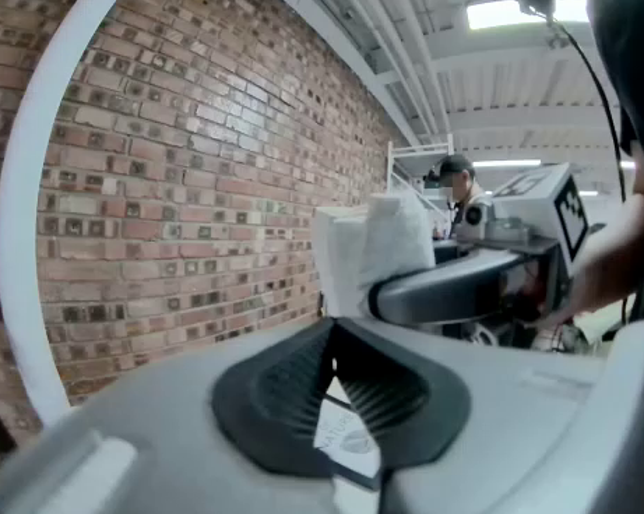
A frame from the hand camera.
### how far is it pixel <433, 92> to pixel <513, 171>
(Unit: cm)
264.7

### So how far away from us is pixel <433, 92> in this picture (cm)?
210.2

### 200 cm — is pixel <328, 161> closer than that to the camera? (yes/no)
yes

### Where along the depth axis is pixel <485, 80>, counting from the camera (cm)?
177.0

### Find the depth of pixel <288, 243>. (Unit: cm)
109.2

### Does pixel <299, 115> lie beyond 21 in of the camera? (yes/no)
yes

